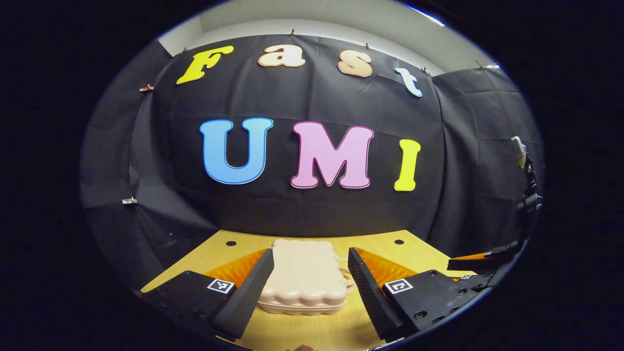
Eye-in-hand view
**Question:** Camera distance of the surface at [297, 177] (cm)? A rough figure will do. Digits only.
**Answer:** 64

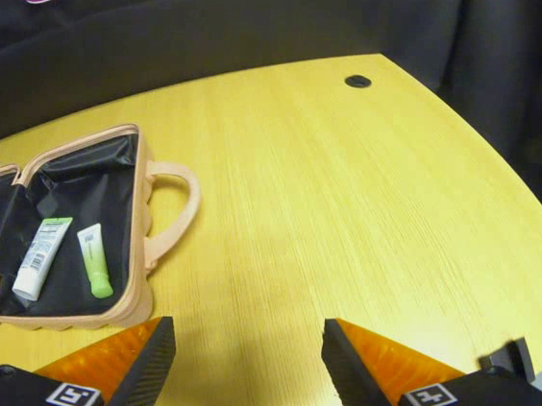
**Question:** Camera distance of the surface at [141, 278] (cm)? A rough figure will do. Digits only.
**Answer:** 28

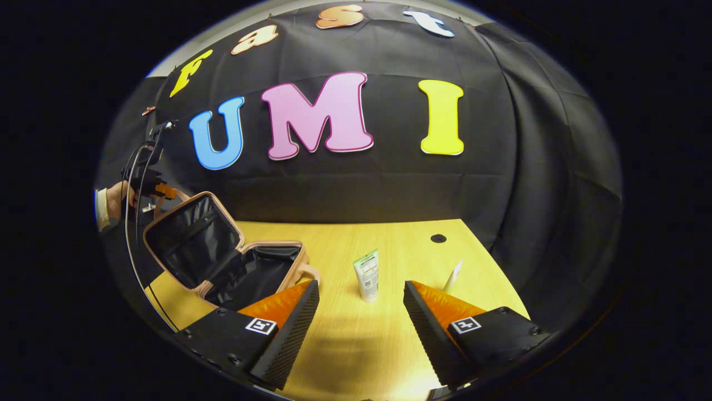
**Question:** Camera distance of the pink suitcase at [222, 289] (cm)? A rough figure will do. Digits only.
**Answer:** 33

